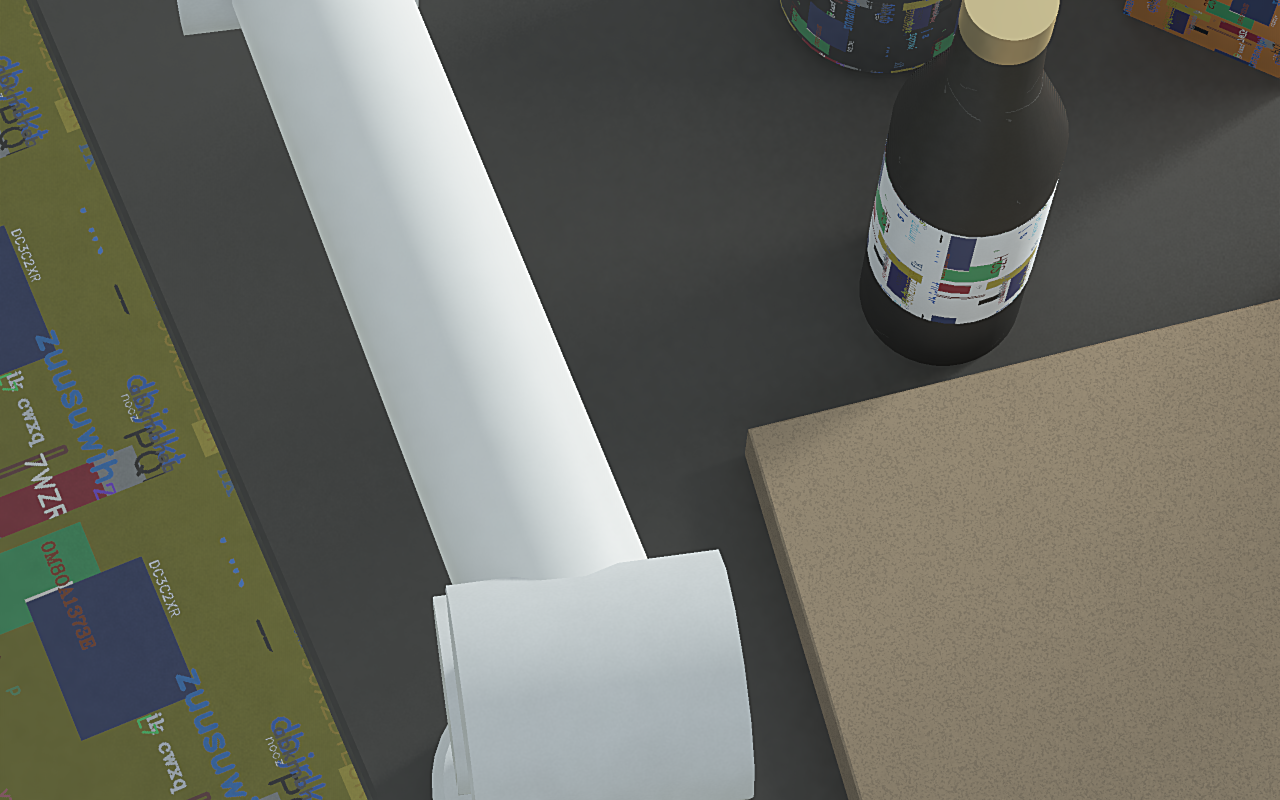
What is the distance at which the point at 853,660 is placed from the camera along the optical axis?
51.38 inches

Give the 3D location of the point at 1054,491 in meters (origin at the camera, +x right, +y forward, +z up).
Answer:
(0.147, 1.330, -0.033)

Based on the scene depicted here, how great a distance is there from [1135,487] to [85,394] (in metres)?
0.949

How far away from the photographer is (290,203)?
139.4cm

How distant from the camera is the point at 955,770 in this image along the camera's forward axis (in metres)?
1.291

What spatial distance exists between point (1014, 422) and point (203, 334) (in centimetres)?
29.8

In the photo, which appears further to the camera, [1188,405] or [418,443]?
[1188,405]

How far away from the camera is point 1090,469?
1.334m

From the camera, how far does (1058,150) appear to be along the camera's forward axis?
124.9 centimetres

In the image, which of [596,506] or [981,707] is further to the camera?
[981,707]

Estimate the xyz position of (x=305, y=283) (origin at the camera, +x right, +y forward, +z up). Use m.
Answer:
(-0.123, 1.382, 0.043)

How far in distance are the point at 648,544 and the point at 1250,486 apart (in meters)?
0.216

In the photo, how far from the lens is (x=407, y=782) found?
1.312 metres

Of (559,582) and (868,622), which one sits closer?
(559,582)

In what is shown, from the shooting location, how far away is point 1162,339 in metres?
1.353

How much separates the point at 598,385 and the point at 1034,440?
0.527 feet

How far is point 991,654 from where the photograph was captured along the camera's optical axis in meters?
1.307
